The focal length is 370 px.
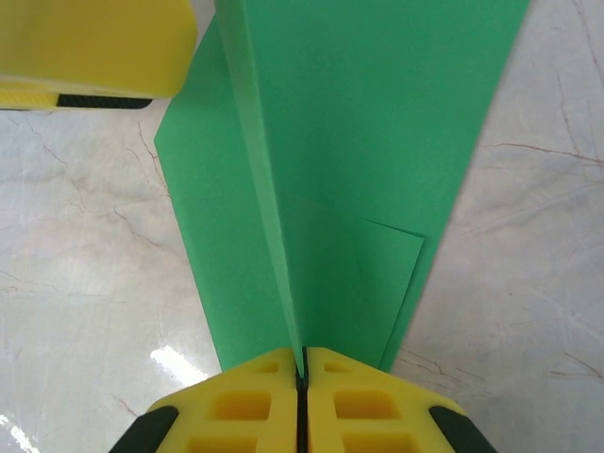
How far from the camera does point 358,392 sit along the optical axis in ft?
0.231

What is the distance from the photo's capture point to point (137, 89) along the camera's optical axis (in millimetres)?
61

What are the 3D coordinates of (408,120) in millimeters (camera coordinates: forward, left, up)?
(100, -30, 29)

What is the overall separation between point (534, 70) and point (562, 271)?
52 mm

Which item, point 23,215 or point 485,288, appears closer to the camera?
point 485,288

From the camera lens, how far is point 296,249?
0.103 m

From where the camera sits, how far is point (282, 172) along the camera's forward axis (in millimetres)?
109

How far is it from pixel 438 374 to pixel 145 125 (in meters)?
0.119

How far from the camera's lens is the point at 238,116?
0.387ft

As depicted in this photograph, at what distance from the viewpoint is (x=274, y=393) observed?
0.069m

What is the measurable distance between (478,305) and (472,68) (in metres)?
0.062

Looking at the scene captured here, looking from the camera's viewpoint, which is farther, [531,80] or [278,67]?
[278,67]

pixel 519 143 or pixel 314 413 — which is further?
pixel 519 143

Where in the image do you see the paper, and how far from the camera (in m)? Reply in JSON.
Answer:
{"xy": [278, 187], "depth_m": 0.109}

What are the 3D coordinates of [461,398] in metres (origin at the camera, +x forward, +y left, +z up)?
(0.085, -0.038, -0.040)

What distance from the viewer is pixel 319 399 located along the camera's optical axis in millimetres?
66

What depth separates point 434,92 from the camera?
99 mm

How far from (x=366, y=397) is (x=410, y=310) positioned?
0.028 metres
